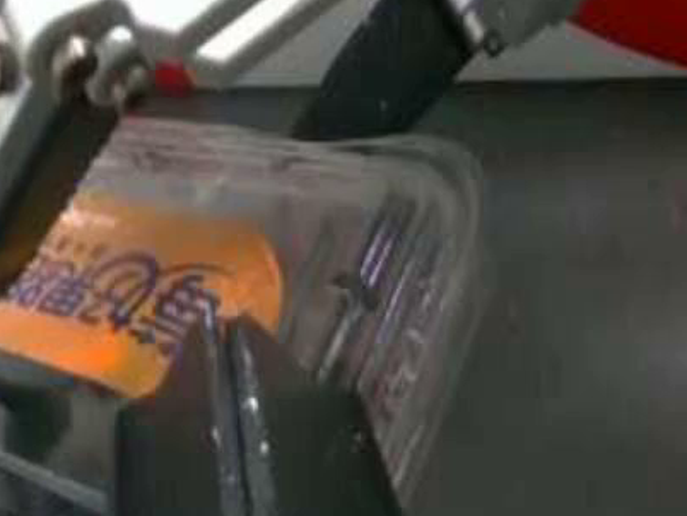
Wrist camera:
Question: What's the distance to the point at x=416, y=40 from the camera position?
Answer: 7.6 inches

Question: Not the pixel distance, the real one: how far is the point at x=622, y=91 from the point at x=566, y=55?
Answer: 0.7 inches

Question: Of the point at x=317, y=462 and the point at x=511, y=477, which has the smaller depth?
Answer: the point at x=317, y=462

Question: Which of these is closer to the viewer: the point at x=171, y=424 or the point at x=566, y=55?
Answer: the point at x=171, y=424

Question: How far is the point at x=622, y=91 from where the picture was taken?
Answer: 8.8 inches

Question: For this image, determine the depth of the point at x=12, y=381.
Answer: 5.9 inches

Question: Measure how far the point at x=317, y=462 and the point at x=511, y=477 are from each other.
Answer: 1.9 inches

